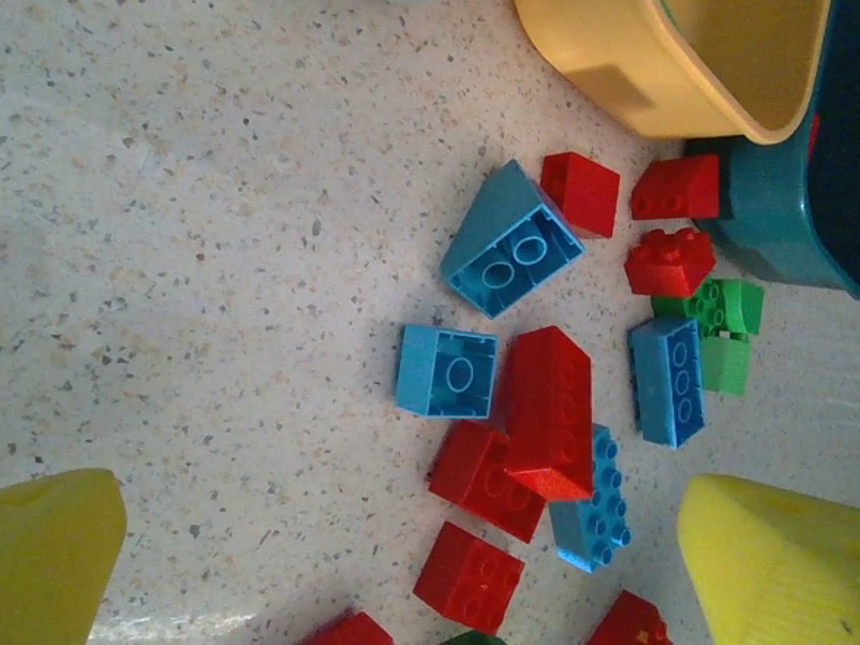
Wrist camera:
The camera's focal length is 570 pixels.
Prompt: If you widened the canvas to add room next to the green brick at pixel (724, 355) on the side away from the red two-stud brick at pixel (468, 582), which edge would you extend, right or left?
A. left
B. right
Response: B.

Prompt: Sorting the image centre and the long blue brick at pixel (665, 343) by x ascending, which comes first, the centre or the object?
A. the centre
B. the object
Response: A.

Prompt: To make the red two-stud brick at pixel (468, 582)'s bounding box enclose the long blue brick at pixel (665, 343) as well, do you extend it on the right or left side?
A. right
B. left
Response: A.

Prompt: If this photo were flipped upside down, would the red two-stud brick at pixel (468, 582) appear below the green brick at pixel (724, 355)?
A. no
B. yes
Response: A.

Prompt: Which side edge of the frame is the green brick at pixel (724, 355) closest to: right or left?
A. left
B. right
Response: B.

